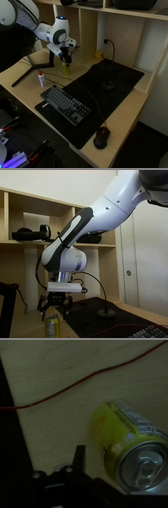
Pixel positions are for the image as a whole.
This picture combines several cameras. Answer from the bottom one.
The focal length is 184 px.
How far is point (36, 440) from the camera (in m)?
0.258
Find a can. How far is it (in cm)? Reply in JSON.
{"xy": [115, 433], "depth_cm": 16.4}
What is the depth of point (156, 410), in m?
0.267
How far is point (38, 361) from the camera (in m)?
0.220
